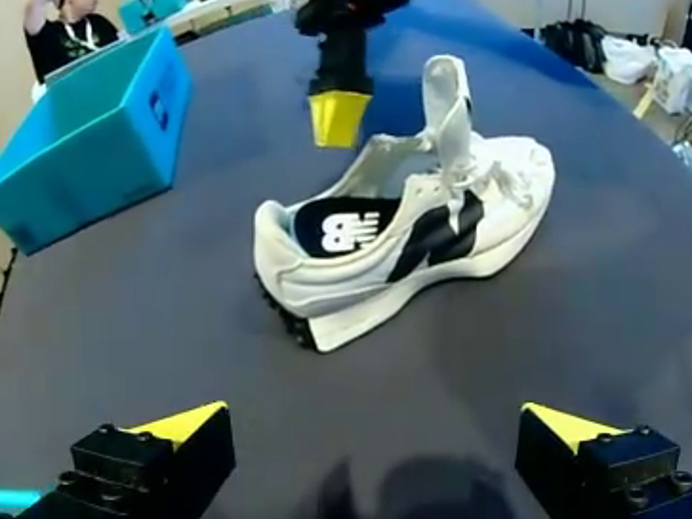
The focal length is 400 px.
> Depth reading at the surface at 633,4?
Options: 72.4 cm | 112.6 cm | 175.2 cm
175.2 cm
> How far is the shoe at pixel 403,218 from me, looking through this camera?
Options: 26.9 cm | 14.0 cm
26.9 cm
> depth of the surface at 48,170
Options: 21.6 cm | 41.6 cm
41.6 cm
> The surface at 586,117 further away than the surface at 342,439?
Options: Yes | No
Yes
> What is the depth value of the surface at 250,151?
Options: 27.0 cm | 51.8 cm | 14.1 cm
51.8 cm
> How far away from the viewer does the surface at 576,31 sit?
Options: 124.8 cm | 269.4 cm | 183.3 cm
183.3 cm
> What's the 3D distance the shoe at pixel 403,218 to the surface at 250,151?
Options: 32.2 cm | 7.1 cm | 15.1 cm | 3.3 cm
32.2 cm
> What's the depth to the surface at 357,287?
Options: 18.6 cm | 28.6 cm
28.6 cm
